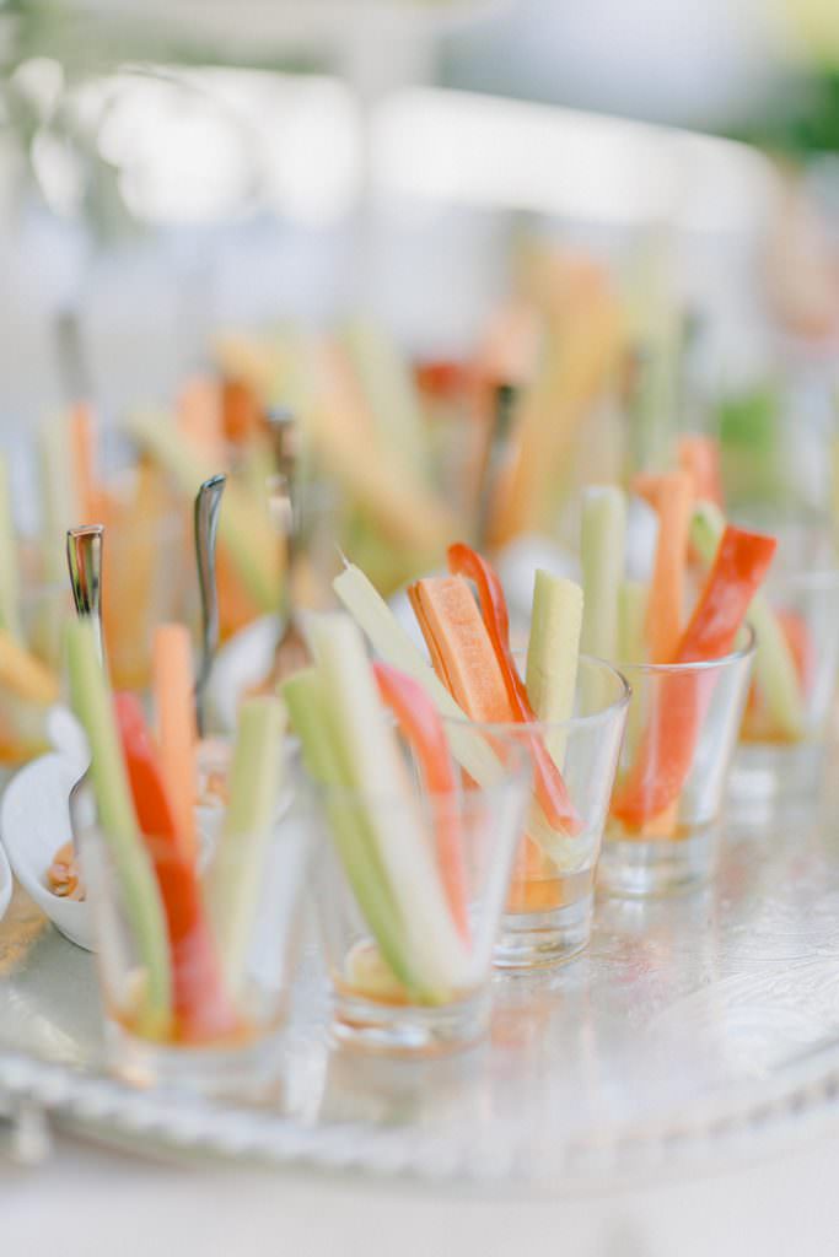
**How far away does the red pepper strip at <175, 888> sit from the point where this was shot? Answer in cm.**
about 51.6 cm

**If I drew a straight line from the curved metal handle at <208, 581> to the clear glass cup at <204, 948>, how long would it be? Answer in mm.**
about 140 mm

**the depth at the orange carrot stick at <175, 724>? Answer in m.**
about 0.549 m

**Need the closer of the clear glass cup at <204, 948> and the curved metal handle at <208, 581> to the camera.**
the clear glass cup

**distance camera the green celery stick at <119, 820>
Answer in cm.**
about 52.4 cm

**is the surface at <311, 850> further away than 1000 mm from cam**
no

